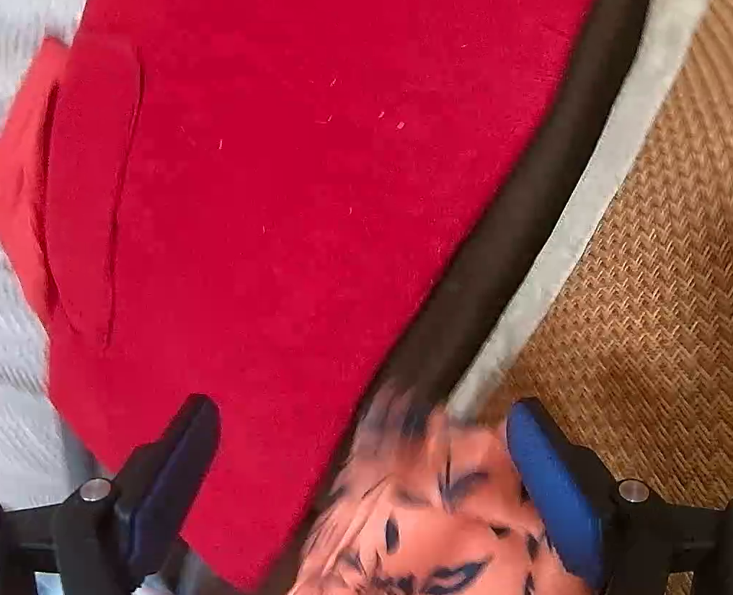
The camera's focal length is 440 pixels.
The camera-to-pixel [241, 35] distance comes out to 31 centimeters.
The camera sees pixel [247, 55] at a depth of 32 centimeters.
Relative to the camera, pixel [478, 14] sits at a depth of 24 centimeters.
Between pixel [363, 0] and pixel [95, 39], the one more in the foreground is pixel [363, 0].
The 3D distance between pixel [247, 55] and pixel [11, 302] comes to 82 centimeters.
